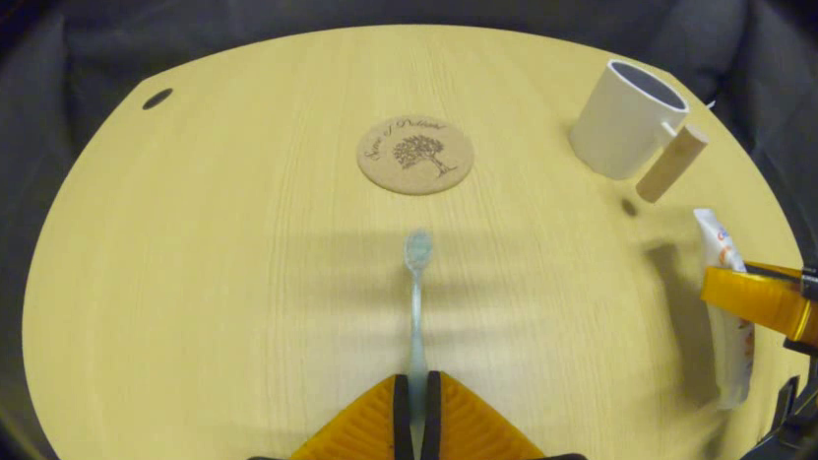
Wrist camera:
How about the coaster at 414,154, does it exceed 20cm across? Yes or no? No
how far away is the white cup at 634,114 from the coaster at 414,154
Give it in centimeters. 19.3cm
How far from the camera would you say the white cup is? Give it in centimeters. 18.8cm
